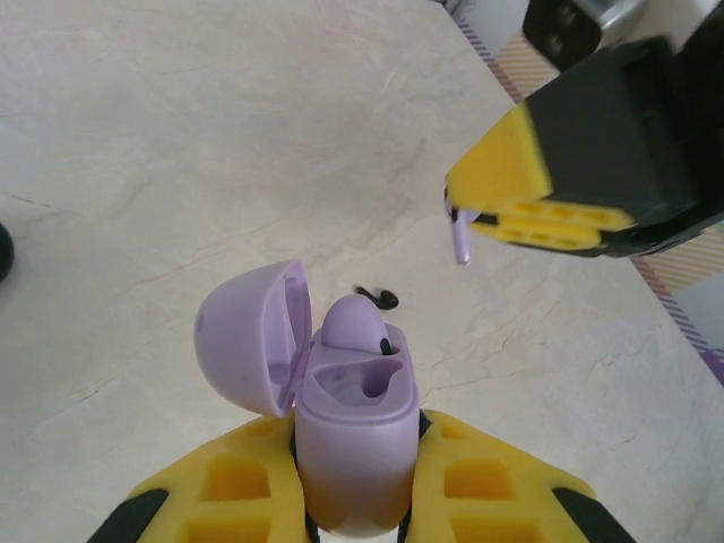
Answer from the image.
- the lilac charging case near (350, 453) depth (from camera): 6.2 cm
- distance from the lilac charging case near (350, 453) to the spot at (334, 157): 34.3 cm
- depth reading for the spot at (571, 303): 45.2 cm
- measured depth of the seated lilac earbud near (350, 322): 8.3 cm
